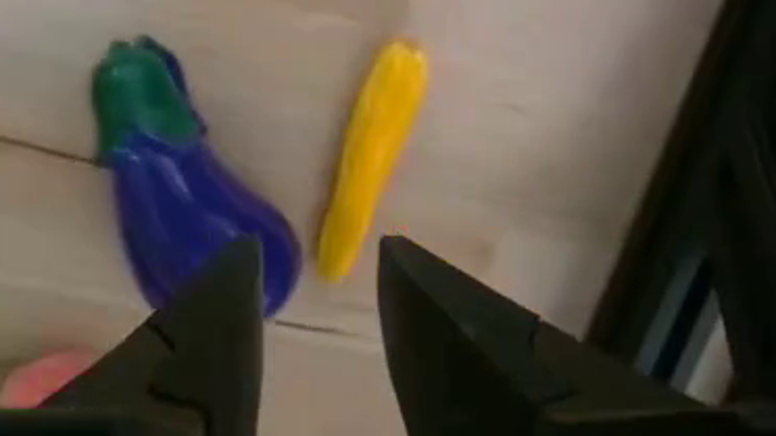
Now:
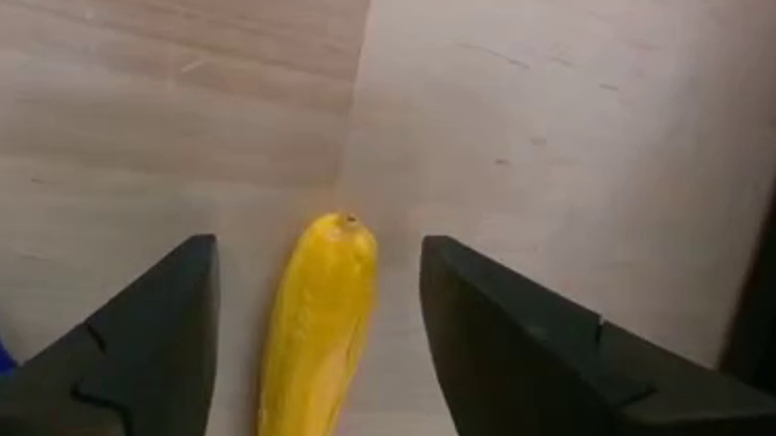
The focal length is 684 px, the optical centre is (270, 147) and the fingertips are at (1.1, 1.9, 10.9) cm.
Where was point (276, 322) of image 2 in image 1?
[358, 106]
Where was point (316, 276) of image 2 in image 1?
[388, 75]
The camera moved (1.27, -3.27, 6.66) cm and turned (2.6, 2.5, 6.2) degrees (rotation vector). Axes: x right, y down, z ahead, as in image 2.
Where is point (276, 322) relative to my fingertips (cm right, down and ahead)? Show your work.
Same point in image 1: (358, 106)
Lens distortion: small
With the camera's turn undone = (358, 106) rotated by (-2.6, -2.5, -6.2) degrees = (324, 130)
Parallax in y = 130 - 322 = -192 px
Pixels from centre = 130 - 147 = -17 px
Depth = (focal length × move down - pixels from centre × move ahead) / parallax = (684 × (-3.27) - (-17) × 6.66) / (-192) = (-2236.68 - (-113.22)) / (-192) = -2123.46 / (-192) = 11.1 cm
Right of the camera = (x - centre x) × depth / focal length = (276 - 270) × 11.1 / 684 = 0.1 cm
Down from the camera = (y - centre y) × depth / focal length = (322 - 147) × 11.1 / 684 = 2.8 cm
From the fingertips = (right, down, depth) - fingertips = (0.1, 2.8, 11.1) - (1.1, 1.9, 10.9) = (-1.0, 0.9, 0.2) cm
Between the fingers? maybe
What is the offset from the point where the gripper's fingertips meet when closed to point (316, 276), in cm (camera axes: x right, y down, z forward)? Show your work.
Same point in image 1: (388, 75)
Lens distortion: small
With the camera's turn undone = (388, 75) rotated by (-2.6, -2.5, -6.2) degrees = (350, 96)
Parallax in y = 96 - 276 = -180 px
Pixels from centre = 96 - 147 = -51 px
Depth = (focal length × move down - pixels from centre × move ahead) / parallax = (684 × (-3.27) - (-51) × 6.66) / (-180) = (-2236.68 - (-339.66)) / (-180) = -1897.02 / (-180) = 10.5 cm
Right of the camera = (x - centre x) × depth / focal length = (316 - 270) × 10.5 / 684 = 0.7 cm
Down from the camera = (y - centre y) × depth / focal length = (276 - 147) × 10.5 / 684 = 2.0 cm
From the fingertips = (right, down, depth) - fingertips = (0.7, 2.0, 10.5) - (1.1, 1.9, 10.9) = (-0.4, 0.1, -0.4) cm
Between the fingers? yes
